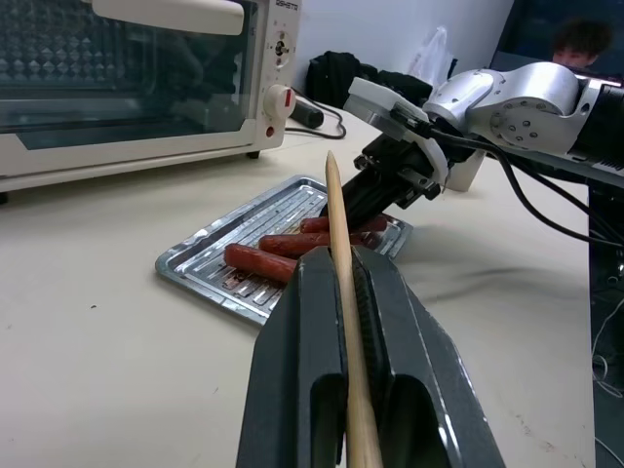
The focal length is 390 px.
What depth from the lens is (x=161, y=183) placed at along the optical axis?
1.249 ft

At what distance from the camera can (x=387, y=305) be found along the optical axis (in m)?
0.07

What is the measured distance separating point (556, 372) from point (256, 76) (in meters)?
0.38

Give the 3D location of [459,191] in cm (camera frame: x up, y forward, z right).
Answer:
(6.2, 54.1, 21.1)

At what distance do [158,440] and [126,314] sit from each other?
8.4cm

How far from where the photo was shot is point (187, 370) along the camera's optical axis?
0.20 metres

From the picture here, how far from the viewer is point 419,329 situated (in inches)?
2.67

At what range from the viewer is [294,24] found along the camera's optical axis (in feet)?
1.39

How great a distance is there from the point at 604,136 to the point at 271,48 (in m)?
0.32

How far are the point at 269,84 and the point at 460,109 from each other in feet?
0.72

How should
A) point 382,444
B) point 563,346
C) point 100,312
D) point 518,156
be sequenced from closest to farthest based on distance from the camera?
point 382,444 < point 100,312 < point 563,346 < point 518,156

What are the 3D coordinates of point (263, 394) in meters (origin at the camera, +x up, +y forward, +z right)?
(-0.025, 0.060, -0.007)

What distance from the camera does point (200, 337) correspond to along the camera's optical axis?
0.712 ft

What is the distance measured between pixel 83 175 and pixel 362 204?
0.23m

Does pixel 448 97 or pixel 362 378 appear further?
pixel 448 97

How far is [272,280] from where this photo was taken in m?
0.27

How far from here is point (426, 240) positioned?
38.3cm

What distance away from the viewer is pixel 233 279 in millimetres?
265

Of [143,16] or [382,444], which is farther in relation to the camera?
[143,16]

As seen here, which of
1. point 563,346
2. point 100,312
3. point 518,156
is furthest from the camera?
point 518,156

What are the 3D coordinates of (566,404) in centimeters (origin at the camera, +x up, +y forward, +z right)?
(-10.3, 23.1, 15.6)

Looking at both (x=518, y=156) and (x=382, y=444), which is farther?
(x=518, y=156)

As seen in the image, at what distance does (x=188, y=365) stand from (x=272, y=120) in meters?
0.33
